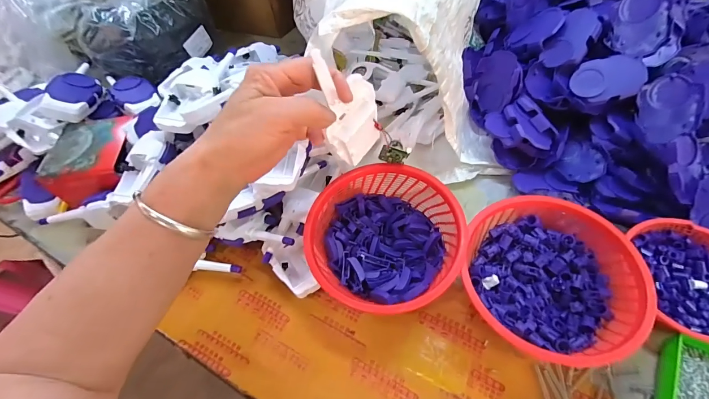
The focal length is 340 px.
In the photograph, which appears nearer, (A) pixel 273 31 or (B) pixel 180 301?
(B) pixel 180 301

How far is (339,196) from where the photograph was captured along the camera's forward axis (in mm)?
451

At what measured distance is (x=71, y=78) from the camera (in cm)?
56.9

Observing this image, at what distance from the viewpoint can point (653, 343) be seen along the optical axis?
0.375 meters

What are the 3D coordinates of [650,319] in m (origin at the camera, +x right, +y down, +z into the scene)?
(0.279, 0.113, 0.320)

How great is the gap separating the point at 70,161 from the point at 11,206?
0.685 ft

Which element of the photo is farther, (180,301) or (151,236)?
(180,301)

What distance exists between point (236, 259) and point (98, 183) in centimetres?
25.5

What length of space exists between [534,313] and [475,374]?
3.69 inches

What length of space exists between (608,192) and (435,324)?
11.48 inches

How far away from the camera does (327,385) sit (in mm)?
380

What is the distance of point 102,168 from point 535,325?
24.31 inches

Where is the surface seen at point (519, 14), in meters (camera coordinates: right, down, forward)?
(0.267, -0.300, 0.551)

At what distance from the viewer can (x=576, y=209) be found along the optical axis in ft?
1.296

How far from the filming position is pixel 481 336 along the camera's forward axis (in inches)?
15.57

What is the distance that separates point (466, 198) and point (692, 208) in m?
0.262

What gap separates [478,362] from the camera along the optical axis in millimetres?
380

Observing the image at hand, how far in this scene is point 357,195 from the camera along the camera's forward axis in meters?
0.456

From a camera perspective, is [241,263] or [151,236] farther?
[241,263]

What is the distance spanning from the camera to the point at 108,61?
2.047 ft

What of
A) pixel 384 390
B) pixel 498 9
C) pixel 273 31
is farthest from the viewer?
pixel 273 31

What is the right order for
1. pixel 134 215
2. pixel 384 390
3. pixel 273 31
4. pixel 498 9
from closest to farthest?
pixel 134 215 → pixel 384 390 → pixel 498 9 → pixel 273 31

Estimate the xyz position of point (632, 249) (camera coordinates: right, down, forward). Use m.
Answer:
(0.295, 0.053, 0.361)
